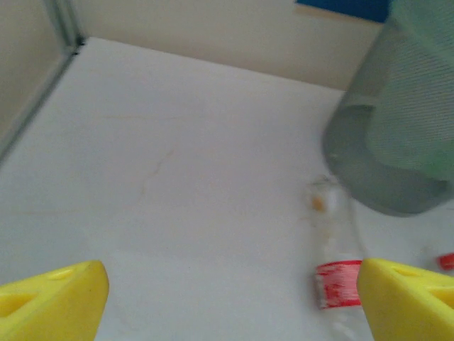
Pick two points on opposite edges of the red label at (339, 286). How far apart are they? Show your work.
Physical span ≈ 4.5 cm
Edges: (337, 262), (341, 306)
Span in pixels = √((341 - 337)² + (306 - 262)²) = 44 px
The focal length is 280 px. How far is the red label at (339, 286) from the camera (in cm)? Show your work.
Distance from the camera = focal length × physical span / span in pixels = 280 × 4.5 / 44 = 28.6 cm
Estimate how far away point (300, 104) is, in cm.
51.3
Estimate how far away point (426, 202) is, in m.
0.394
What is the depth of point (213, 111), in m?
0.470
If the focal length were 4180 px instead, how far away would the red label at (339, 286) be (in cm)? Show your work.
Distance from the camera = focal length × physical span / span in pixels = 4180 × 4.5 / 44 = 427.5 cm
